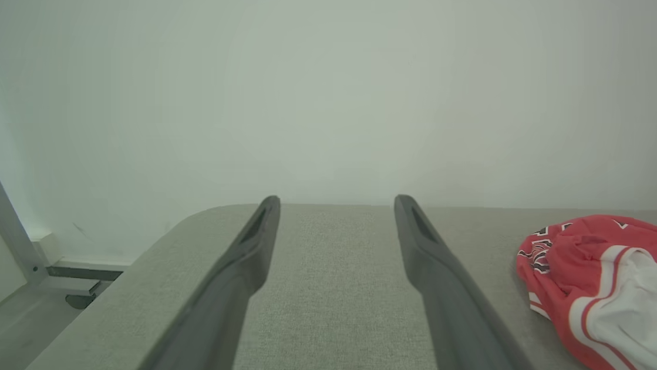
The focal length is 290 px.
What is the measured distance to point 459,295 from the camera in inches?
2.68

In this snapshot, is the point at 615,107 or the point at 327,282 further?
the point at 615,107

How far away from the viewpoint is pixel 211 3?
57.9 cm

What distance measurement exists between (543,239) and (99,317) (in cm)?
52.4

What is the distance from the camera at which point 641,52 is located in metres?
0.531

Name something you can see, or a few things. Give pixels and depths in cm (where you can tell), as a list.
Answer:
- metal frame leg (4, 225)
- garment (609, 290): 22.4 cm

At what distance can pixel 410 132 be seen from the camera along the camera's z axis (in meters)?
0.629

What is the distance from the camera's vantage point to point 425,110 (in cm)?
61.0

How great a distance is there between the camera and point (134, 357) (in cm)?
24.9

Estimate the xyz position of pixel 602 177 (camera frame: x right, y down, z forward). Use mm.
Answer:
(631, -19, 621)

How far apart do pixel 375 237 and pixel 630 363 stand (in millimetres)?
271

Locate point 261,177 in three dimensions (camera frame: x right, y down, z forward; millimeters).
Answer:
(-162, -16, 698)

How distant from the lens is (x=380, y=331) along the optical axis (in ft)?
0.847

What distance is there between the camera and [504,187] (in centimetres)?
65.3

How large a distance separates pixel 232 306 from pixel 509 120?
2.275ft

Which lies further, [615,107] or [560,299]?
[615,107]

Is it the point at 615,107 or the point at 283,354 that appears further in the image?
the point at 615,107

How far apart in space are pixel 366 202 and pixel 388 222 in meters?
0.249
